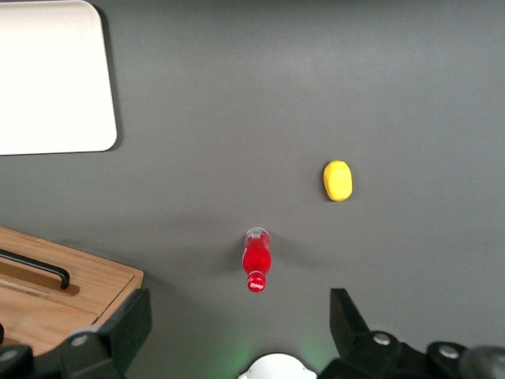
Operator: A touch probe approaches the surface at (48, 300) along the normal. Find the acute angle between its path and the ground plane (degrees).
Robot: 5°
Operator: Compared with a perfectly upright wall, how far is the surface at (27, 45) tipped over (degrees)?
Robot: 90°
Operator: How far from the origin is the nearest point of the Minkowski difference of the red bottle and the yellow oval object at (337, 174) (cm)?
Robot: 14 cm
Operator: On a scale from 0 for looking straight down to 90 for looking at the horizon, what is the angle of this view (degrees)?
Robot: 13°
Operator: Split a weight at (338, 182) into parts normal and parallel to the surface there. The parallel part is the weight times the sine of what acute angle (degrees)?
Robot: 3°
